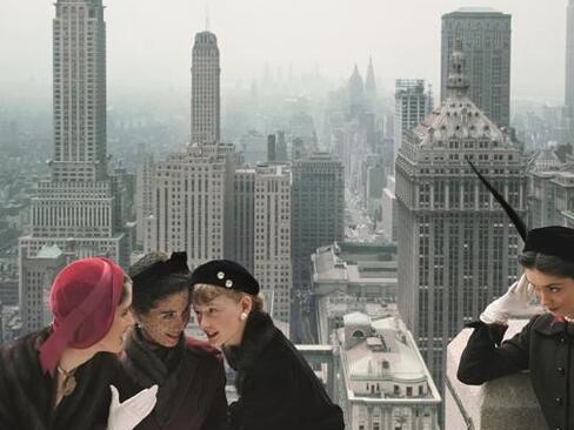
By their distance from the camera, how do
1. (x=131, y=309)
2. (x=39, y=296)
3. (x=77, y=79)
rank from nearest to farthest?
1. (x=131, y=309)
2. (x=39, y=296)
3. (x=77, y=79)

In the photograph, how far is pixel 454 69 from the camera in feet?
28.8

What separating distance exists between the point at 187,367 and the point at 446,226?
7.52 m

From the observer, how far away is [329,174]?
8539 millimetres

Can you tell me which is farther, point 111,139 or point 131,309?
point 111,139

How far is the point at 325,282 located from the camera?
7.88m

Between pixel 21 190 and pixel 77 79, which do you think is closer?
pixel 21 190

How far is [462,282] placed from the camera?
32.1 ft

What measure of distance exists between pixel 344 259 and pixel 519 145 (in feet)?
9.34

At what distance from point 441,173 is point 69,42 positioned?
3605 millimetres

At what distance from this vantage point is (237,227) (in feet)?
18.1

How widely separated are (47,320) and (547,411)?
2.78 ft

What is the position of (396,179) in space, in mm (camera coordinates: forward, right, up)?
(8383, 975, 318)

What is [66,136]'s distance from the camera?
7.46m

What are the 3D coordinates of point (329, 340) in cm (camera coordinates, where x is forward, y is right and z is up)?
(473, 21, -62)

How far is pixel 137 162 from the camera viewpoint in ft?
19.6

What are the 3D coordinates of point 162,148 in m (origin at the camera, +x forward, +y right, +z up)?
(5.94, -0.77, 0.42)

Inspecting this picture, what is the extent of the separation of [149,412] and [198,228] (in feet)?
9.90

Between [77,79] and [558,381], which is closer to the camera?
[558,381]

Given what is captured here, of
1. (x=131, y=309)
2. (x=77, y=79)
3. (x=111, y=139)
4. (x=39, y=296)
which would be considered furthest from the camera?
(x=77, y=79)

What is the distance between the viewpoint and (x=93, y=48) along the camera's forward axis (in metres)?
8.25

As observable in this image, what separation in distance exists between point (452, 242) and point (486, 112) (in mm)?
1541

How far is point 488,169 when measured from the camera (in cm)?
608
